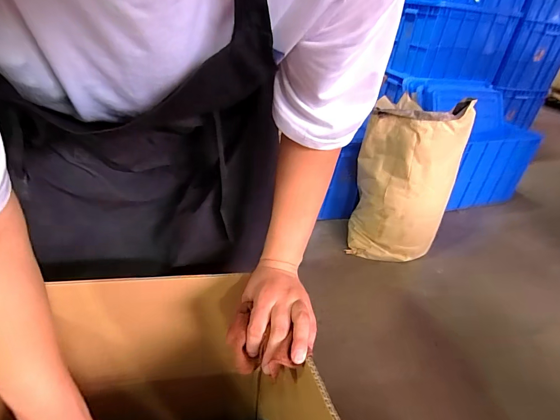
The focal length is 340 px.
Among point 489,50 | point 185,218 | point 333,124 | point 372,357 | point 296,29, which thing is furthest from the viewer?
point 489,50

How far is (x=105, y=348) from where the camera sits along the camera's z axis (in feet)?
1.564

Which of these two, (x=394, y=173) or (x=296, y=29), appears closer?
(x=296, y=29)

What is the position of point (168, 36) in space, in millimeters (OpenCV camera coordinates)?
(-73, -113, 221)

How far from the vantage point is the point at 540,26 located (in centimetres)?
189.5

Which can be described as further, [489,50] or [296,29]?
[489,50]

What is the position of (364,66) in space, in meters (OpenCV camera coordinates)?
(0.078, -0.132, 0.311)

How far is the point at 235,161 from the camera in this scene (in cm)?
50.8

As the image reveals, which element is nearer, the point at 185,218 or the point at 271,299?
the point at 271,299

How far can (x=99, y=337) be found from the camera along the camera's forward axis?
466 millimetres

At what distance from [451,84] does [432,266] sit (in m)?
1.201

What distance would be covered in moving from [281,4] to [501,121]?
6.698ft

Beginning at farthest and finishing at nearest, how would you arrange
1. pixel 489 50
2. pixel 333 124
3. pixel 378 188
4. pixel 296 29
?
1. pixel 489 50
2. pixel 378 188
3. pixel 333 124
4. pixel 296 29

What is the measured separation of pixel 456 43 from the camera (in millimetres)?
1870

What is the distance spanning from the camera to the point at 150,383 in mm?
530

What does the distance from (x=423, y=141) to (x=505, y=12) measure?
130.5 cm

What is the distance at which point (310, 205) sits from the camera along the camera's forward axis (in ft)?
1.442

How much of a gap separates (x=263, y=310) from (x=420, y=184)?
97.8cm

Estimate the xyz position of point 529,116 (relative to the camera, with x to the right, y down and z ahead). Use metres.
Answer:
(1.641, -0.617, 2.230)

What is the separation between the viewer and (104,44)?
0.223 m

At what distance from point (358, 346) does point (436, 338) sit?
25.0 cm

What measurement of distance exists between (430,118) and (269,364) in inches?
39.12

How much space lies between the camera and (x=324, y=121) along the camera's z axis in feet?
1.152
